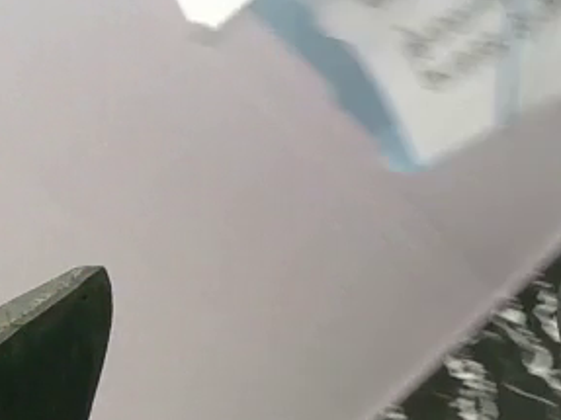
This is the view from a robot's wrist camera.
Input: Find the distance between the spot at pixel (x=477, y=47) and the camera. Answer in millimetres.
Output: Looks like 288 millimetres.
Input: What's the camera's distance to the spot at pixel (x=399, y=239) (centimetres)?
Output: The depth is 77.3 centimetres.
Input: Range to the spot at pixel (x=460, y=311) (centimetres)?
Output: Depth: 83.0 centimetres.
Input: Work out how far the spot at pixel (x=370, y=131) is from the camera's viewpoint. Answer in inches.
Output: That's 13.3 inches.
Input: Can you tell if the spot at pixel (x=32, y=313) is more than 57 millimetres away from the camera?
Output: yes
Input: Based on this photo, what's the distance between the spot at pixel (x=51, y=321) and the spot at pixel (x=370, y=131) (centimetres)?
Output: It's about 23.4 centimetres.
